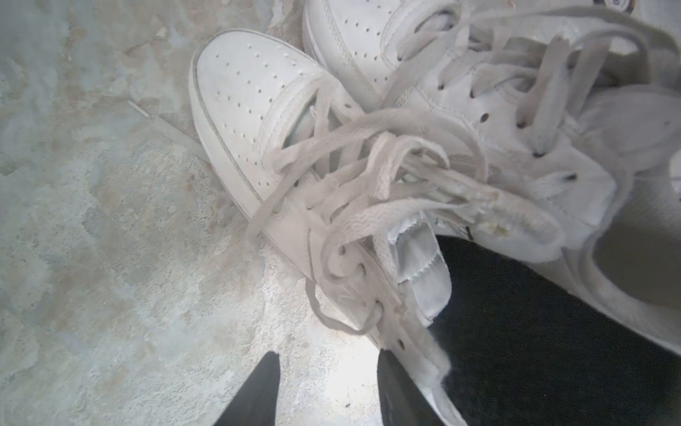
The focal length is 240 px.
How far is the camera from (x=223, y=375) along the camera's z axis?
0.575 feet

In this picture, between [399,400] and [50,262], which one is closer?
[399,400]

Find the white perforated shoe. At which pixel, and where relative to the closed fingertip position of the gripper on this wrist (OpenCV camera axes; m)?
[251, 96], offset (-0.046, -0.119, 0.041)

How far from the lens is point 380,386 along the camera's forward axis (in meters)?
0.092

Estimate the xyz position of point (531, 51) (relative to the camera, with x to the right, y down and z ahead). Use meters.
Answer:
(0.087, -0.070, 0.103)

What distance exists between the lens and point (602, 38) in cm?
8.4

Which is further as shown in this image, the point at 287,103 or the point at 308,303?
the point at 308,303

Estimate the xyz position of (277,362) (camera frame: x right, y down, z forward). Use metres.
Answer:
(-0.019, 0.047, 0.087)

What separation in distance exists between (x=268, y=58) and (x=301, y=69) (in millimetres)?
21

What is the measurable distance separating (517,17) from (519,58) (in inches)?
0.77

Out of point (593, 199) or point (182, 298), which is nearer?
point (593, 199)

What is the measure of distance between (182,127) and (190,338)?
0.142 metres

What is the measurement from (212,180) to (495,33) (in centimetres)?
18.3

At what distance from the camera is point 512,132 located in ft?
0.320

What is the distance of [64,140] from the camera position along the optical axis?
161 mm

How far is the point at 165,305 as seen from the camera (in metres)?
0.170

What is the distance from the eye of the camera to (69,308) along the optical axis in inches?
6.40

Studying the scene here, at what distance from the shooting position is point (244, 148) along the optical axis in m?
0.137
